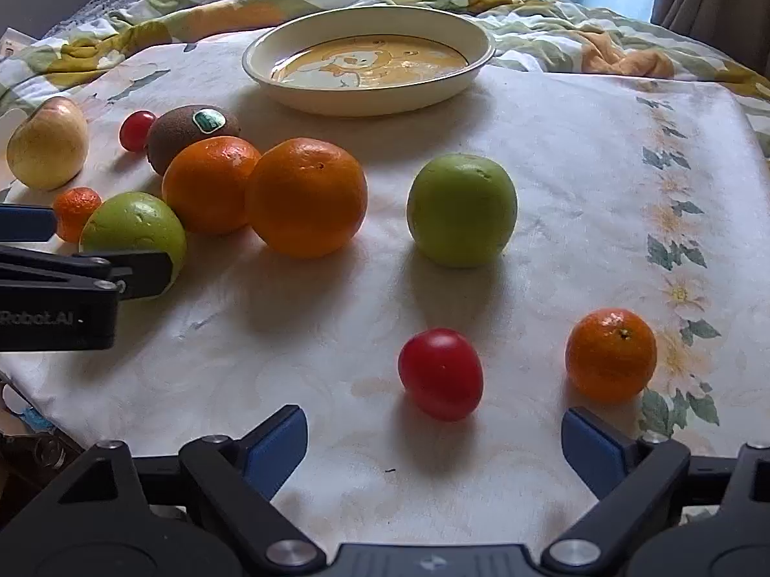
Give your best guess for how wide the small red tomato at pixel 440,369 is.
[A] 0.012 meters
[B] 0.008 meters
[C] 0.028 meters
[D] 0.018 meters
[C]

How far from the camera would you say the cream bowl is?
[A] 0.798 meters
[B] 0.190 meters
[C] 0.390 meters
[C]

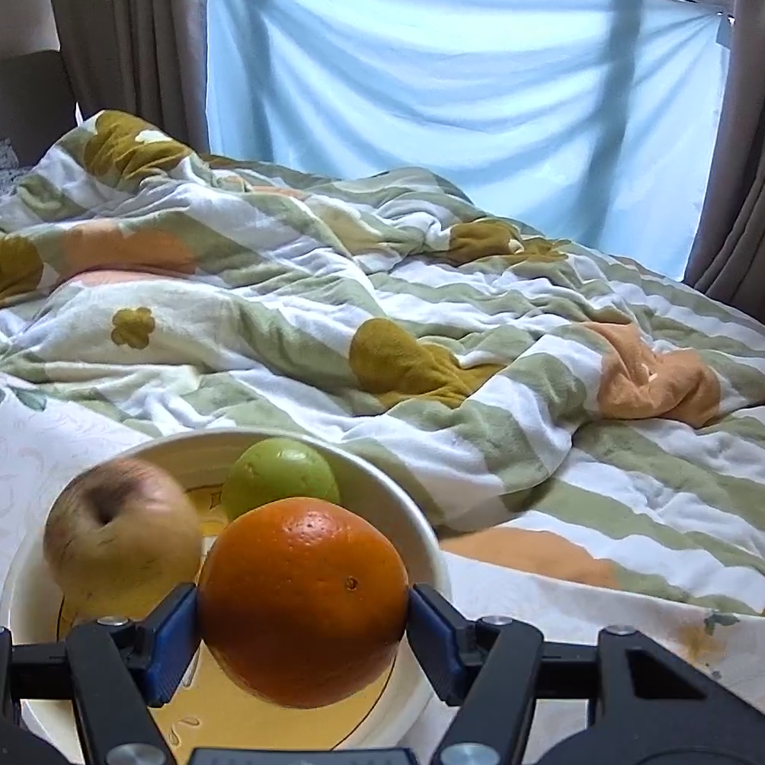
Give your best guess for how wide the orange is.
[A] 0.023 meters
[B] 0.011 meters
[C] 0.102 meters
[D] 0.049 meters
[D]

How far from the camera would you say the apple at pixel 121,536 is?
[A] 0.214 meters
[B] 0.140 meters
[A]

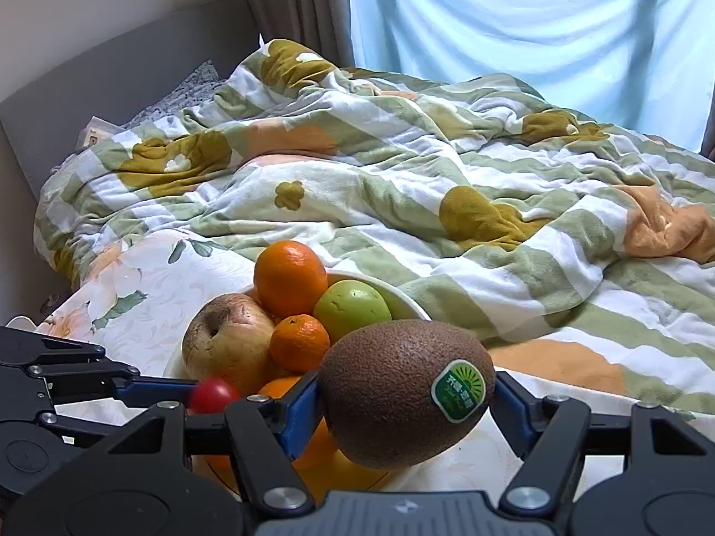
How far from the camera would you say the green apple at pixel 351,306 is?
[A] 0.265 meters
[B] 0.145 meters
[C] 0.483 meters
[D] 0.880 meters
[A]

